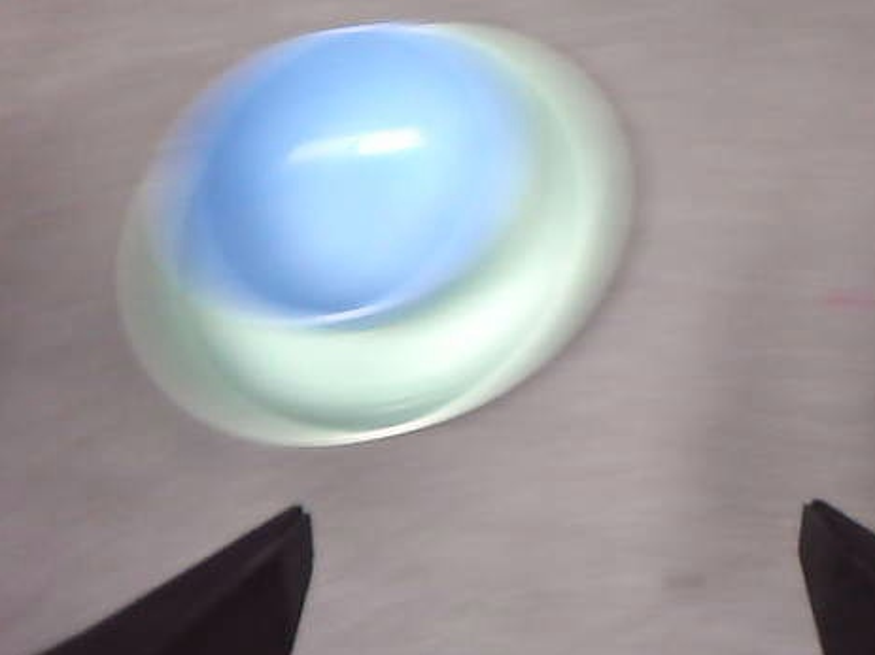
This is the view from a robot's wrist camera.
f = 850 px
| TCP lateral offset to the bowl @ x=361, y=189 | Left 9 centimeters. |
